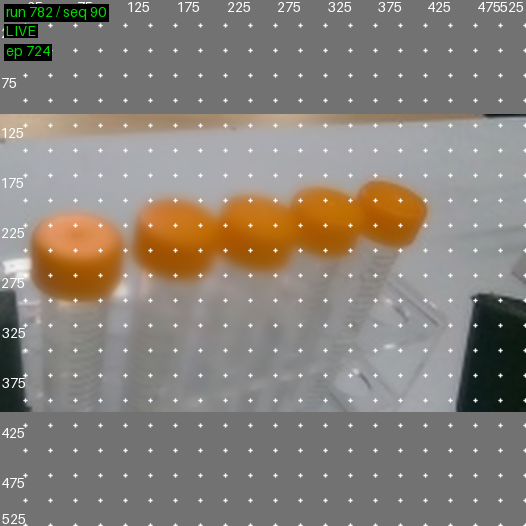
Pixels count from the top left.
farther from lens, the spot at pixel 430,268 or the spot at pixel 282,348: the spot at pixel 430,268
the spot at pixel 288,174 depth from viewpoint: 47.7 cm
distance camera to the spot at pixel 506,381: 9.4 cm
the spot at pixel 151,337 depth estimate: 15.3 cm
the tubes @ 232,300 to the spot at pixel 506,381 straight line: 8.3 cm
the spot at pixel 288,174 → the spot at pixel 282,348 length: 30.8 cm
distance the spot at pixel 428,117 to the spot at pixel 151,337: 65.5 cm
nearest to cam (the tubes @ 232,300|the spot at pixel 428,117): the tubes @ 232,300
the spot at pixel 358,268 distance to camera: 18.6 cm
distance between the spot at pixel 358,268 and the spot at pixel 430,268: 23.3 cm
